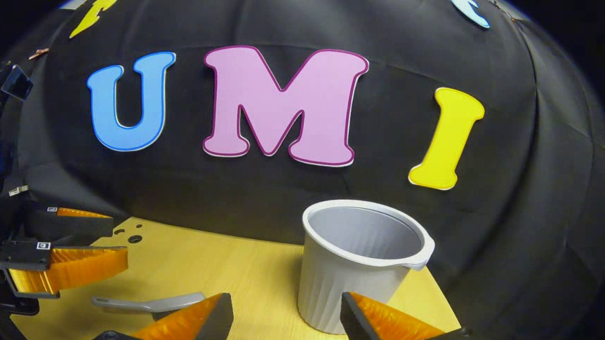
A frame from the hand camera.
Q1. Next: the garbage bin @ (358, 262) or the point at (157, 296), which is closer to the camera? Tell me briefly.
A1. The garbage bin @ (358, 262).

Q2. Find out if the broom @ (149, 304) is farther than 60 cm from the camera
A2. no

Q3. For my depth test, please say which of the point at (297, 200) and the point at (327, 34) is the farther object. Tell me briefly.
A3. The point at (297, 200), I'd say.

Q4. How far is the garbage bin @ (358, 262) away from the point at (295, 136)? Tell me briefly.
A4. Close to 34 cm.

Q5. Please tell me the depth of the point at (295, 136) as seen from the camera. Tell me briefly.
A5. 50 cm from the camera.

